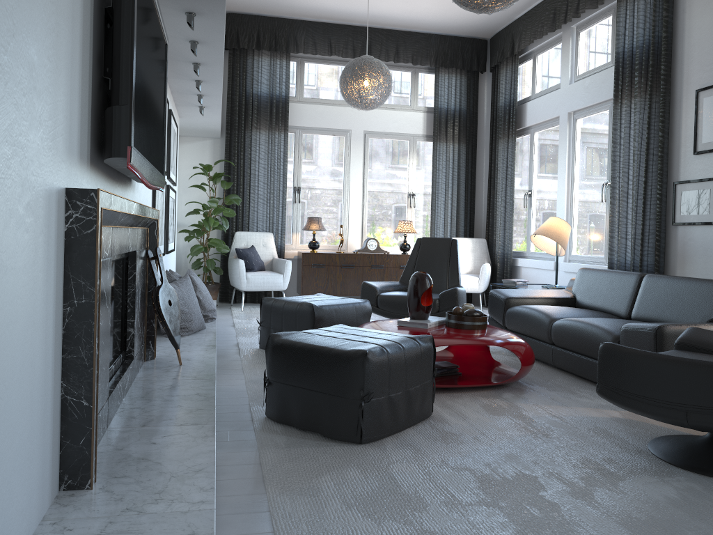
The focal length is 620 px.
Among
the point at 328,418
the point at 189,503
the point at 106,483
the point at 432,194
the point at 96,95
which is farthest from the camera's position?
the point at 432,194

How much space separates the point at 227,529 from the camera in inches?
67.0

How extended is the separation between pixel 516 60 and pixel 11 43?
6542 mm

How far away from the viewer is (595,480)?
6.88 feet

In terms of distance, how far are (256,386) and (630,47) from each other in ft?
13.2

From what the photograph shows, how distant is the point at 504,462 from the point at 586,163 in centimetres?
426

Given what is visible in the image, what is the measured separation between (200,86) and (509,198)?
3.94 m

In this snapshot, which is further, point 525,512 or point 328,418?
point 328,418

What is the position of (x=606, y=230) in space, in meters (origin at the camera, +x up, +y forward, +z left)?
(0.11, 5.50, -2.22)

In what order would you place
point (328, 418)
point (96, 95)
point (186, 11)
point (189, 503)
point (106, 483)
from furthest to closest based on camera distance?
point (186, 11) → point (328, 418) → point (96, 95) → point (106, 483) → point (189, 503)

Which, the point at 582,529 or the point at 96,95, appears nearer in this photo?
the point at 582,529

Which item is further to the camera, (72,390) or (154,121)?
(154,121)

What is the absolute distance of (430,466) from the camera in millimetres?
2195

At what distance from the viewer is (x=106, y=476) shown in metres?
1.66

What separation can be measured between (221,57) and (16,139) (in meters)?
2.80

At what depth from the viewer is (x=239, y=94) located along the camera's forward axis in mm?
7040

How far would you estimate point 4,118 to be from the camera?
1.09m

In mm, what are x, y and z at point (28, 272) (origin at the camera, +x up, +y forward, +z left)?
(-61, 1256, 668)

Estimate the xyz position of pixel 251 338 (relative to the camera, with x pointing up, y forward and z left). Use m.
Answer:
(-0.73, 4.72, 0.80)

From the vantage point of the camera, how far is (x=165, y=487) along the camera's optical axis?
160 cm

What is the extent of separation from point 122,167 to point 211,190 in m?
5.07

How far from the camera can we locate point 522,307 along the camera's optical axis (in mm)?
4241

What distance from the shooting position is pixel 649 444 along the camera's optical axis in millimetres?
2448
